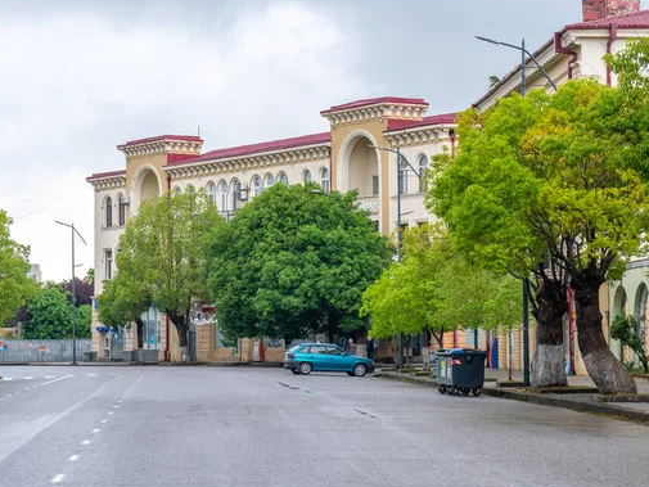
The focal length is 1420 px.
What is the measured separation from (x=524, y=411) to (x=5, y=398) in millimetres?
15123

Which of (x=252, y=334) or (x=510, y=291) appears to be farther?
(x=252, y=334)

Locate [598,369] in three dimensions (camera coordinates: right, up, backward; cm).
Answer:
(641, -295, -3316)

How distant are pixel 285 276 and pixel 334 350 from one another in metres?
11.7

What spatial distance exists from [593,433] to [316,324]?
5323 cm

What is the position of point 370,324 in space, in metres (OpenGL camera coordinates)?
(2.39, -4.18, -73.13)

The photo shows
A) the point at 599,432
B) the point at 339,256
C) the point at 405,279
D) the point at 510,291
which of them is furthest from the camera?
the point at 339,256

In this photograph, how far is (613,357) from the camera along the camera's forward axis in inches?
1309

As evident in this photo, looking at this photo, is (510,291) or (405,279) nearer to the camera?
(510,291)

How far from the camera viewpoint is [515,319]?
44660mm

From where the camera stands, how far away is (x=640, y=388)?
129ft

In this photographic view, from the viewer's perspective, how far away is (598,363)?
33.2 metres

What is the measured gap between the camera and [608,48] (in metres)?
49.8

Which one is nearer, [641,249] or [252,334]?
[641,249]

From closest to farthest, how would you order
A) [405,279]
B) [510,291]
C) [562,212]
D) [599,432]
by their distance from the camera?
[599,432], [562,212], [510,291], [405,279]

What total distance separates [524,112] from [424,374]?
2263 cm

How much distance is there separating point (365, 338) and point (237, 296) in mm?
7281

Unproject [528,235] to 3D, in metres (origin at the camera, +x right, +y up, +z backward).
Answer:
(4.83, 0.18, -33.47)

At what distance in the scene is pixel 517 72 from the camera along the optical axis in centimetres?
5639

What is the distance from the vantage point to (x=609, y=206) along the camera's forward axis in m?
32.1

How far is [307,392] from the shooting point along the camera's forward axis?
40359 millimetres

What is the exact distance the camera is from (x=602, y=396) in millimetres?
32408

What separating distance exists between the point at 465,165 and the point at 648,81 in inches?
392
